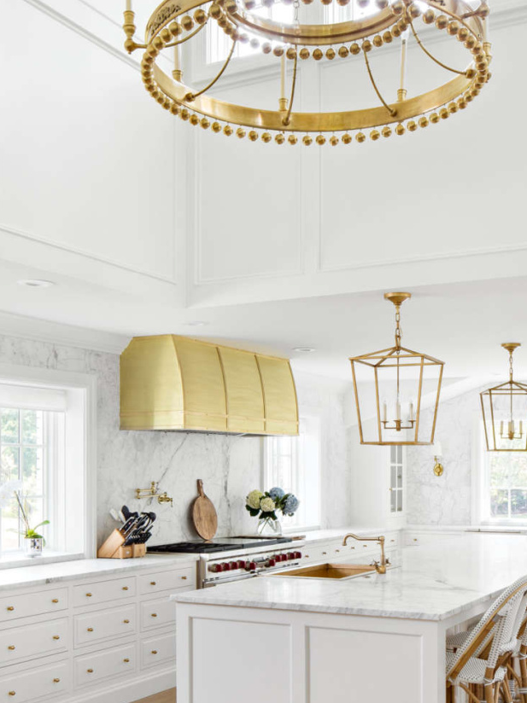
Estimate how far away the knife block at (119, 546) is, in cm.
622.3
